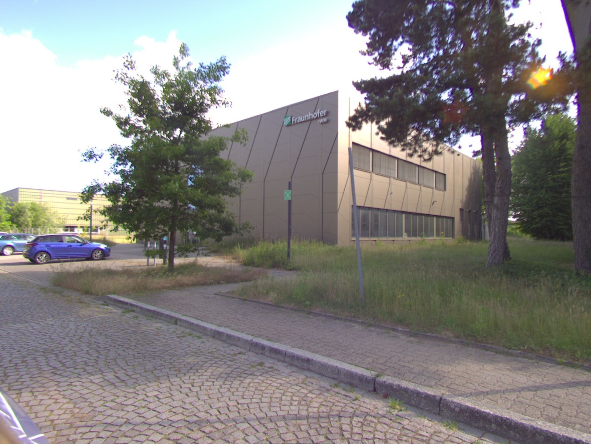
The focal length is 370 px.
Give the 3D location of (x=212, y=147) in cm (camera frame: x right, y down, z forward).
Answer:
(-246, -217, 1104)

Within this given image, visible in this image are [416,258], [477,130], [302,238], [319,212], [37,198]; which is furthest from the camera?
[37,198]

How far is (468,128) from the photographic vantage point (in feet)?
28.7

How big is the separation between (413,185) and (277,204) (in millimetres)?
11952

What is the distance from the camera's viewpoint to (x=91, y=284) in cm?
978

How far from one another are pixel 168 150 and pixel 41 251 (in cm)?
1260

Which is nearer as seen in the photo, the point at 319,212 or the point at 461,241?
the point at 319,212

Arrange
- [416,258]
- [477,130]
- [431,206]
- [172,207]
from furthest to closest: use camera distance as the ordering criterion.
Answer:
[431,206] → [416,258] → [172,207] → [477,130]

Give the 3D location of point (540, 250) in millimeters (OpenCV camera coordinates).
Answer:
(15943, 1820, 23847)

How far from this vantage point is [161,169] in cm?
1234

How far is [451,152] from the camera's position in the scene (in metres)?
9.41

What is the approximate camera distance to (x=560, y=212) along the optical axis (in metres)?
42.4

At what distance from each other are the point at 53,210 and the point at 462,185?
2776 inches

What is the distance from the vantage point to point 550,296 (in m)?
7.13

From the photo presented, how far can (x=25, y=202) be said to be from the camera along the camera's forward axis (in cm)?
7027

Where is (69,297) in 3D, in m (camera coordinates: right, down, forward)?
(-5.54, 1.80, 9.12)

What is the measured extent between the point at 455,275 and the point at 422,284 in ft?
6.58

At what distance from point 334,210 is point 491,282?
47.3 feet

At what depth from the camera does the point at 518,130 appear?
820 cm

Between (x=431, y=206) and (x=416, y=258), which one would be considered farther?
(x=431, y=206)

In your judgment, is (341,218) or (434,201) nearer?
(341,218)

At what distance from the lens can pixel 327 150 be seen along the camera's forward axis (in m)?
23.2

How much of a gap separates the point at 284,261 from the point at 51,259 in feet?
41.0
